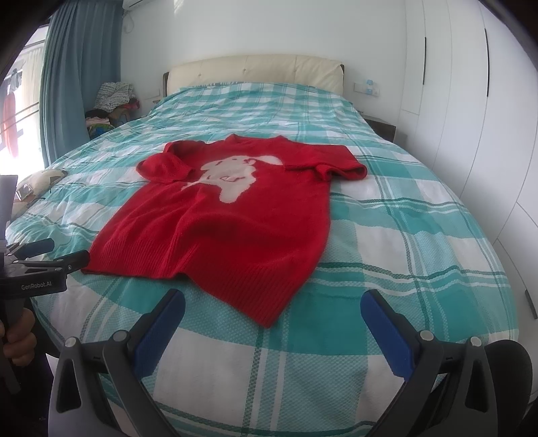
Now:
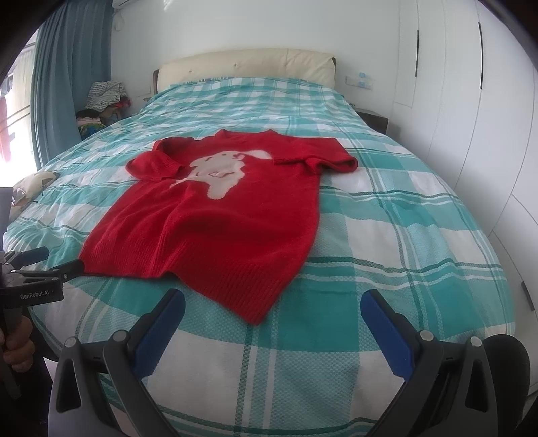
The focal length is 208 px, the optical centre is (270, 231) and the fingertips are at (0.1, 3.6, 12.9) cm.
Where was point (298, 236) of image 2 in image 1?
[308, 241]
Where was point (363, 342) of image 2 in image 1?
[371, 345]
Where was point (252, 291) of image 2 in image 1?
[264, 294]
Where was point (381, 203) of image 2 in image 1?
[389, 211]
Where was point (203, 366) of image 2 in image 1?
[211, 368]
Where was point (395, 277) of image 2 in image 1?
[403, 283]
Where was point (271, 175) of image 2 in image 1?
[282, 181]
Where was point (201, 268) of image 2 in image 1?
[214, 270]
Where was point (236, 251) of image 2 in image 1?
[248, 254]
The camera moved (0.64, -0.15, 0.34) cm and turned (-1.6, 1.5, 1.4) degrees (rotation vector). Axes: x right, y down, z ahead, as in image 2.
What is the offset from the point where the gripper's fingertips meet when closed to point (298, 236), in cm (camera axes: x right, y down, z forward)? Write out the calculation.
In image 1: (308, 241)
Lens distortion: small
Corrected for the turn = (308, 241) rotated by (1.6, -1.5, -1.4) degrees = (303, 234)
Parallax in x = 303 − 298 = 5 px, too small to triangulate
Estimated depth ≈ 21.7 cm
Right of the camera = (x − centre x) × depth ÷ focal length = (298 − 270) × 21.7 ÷ 208 = 2.9 cm
Down from the camera = (y − centre y) × depth ÷ focal length = (236 − 231) × 21.7 ÷ 208 = 0.5 cm
Offset = (right, down, depth) − fingertips = (2.9, 0.5, 21.7) − (0.1, 3.6, 12.9) = (2.8, -3.1, 8.8) cm
If I closed now, would that point be between the fingertips? no
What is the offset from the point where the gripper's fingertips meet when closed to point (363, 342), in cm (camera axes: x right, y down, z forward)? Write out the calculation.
In image 1: (371, 345)
Lens distortion: too large to triangulate
Estimated depth ≈ 14.9 cm
Right of the camera ≈ 8.1 cm
Down from the camera ≈ 9.6 cm
Offset = (right, down, depth) − fingertips = (8.1, 9.6, 14.9) − (0.1, 3.6, 12.9) = (8.0, 6.0, 2.0) cm
If I closed now, would that point be between the fingertips? no
